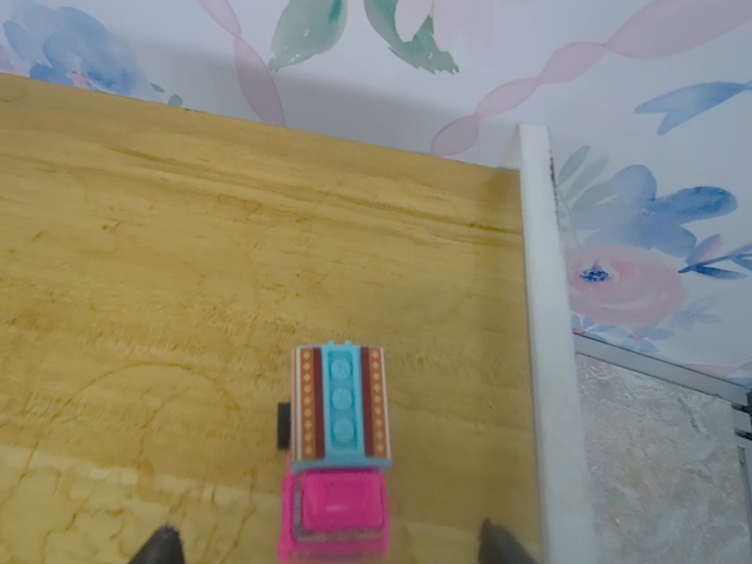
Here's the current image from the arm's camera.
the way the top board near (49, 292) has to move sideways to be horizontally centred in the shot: right.
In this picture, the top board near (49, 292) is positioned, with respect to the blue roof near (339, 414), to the left.
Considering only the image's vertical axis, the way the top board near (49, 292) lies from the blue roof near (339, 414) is up.
